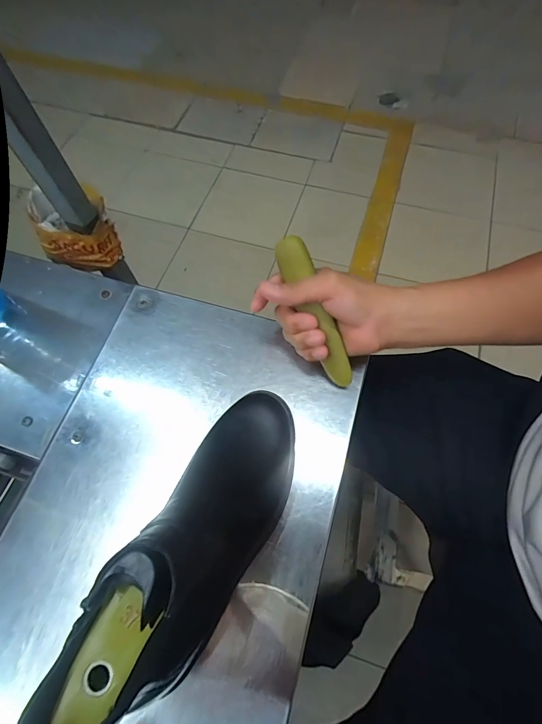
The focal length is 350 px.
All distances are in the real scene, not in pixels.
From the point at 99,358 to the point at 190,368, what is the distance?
0.11 meters

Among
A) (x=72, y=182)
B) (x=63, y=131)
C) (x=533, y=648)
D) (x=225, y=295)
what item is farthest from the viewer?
(x=63, y=131)

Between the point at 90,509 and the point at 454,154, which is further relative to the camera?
the point at 454,154

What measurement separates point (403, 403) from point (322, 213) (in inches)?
51.76

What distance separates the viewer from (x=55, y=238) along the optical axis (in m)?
0.46

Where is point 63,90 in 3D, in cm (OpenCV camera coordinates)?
(-95.5, -124.8, 162.1)

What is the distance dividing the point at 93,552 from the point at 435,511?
38.0 centimetres

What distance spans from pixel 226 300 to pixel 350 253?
0.65 meters

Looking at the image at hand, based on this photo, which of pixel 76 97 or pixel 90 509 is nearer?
pixel 90 509

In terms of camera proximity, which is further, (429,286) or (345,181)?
(345,181)

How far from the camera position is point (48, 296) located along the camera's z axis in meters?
0.45

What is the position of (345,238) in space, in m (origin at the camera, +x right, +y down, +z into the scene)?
(0.342, -0.568, 1.617)

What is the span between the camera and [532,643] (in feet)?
1.04

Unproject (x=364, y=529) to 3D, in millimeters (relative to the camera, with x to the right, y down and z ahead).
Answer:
(270, 485, 1018)

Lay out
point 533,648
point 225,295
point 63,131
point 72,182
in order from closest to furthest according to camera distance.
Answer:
point 533,648 < point 72,182 < point 225,295 < point 63,131

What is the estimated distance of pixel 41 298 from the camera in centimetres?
44.8

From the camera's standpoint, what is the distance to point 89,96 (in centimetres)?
163.4

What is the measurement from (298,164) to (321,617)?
5.366ft

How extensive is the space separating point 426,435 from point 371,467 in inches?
3.26

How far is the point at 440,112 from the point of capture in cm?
164.1

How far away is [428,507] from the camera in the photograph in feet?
1.42

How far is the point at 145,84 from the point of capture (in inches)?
69.59

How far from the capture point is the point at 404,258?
157.3cm
